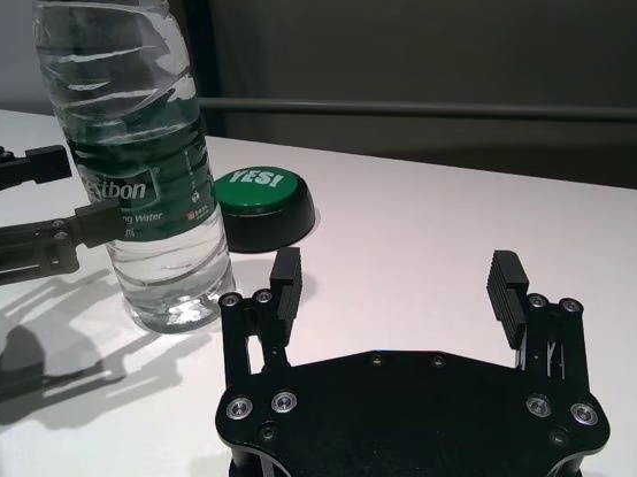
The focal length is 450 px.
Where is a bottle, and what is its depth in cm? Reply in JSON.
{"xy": [128, 121], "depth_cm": 20.0}
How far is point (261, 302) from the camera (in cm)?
14.9
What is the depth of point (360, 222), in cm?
36.6
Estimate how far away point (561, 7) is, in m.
0.754
